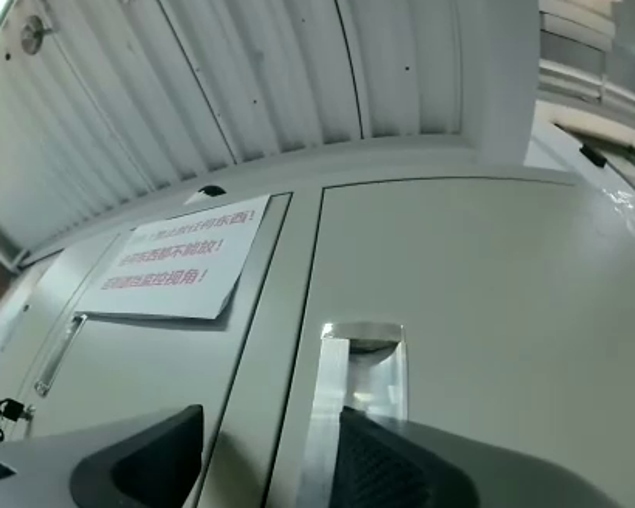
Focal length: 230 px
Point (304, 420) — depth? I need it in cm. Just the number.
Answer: 9.9
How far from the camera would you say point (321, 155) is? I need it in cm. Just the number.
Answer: 120.5
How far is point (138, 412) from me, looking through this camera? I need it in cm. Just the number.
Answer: 10.7
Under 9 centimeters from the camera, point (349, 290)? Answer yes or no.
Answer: no
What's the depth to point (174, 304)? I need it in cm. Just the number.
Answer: 16.7
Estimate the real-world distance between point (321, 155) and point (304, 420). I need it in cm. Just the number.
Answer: 125.5
